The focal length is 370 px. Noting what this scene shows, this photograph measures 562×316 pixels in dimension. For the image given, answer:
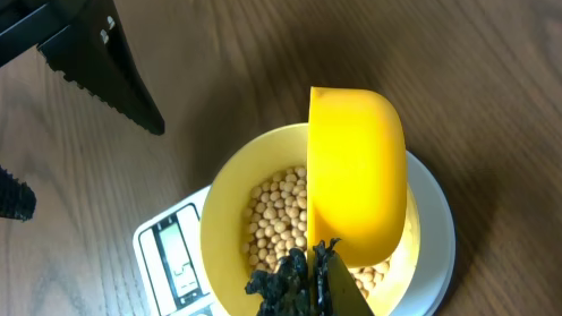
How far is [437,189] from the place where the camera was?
229 mm

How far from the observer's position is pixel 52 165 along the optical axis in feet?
1.172

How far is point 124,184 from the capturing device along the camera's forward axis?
1.084ft

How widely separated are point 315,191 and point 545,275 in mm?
210

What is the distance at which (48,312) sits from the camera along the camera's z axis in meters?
0.308

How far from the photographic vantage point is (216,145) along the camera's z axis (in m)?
0.319

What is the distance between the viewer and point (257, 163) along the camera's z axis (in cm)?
22.5

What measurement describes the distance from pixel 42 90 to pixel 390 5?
36.0 centimetres

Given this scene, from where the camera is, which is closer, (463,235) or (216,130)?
(463,235)

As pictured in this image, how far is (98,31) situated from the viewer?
0.159 metres

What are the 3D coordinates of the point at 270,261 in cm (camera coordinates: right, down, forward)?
(-0.6, 6.3, 22.5)

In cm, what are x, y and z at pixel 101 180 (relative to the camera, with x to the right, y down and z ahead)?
(-16.0, 2.0, 33.7)

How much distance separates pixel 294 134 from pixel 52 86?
0.307m

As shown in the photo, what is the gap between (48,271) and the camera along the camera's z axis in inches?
12.64

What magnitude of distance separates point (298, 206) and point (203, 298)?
0.323 feet

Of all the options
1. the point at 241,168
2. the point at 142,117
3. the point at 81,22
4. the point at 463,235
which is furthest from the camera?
the point at 463,235

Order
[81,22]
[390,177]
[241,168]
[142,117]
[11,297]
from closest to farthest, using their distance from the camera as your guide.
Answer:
[390,177], [81,22], [142,117], [241,168], [11,297]

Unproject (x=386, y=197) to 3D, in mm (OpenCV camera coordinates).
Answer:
(33, 12, 113)

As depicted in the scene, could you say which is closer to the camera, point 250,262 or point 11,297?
point 250,262

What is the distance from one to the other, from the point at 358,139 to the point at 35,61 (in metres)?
0.427

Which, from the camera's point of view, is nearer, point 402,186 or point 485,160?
point 402,186

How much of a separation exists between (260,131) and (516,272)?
0.701ft

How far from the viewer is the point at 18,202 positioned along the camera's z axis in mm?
219
